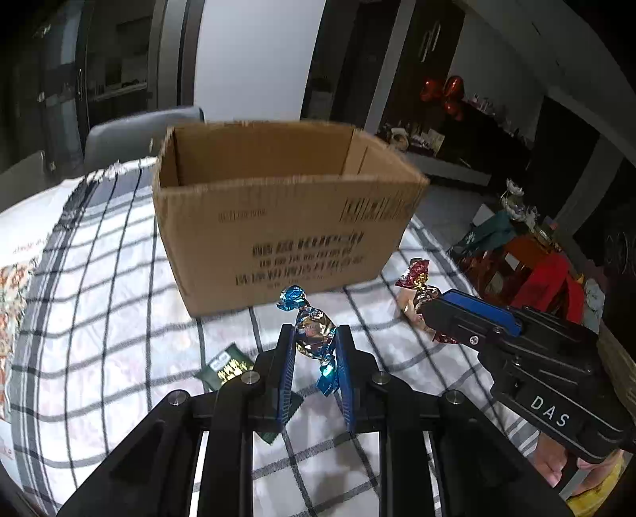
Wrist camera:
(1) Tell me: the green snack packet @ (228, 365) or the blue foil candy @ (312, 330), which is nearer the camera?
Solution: the blue foil candy
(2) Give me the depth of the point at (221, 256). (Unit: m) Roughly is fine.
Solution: 0.18 meters
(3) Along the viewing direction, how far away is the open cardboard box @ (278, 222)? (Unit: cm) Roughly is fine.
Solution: 17 centimeters
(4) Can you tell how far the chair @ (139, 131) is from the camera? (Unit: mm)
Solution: 434 millimeters
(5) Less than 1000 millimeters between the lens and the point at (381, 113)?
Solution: nope
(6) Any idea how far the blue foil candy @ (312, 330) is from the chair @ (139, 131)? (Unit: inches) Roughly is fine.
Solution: 27 inches
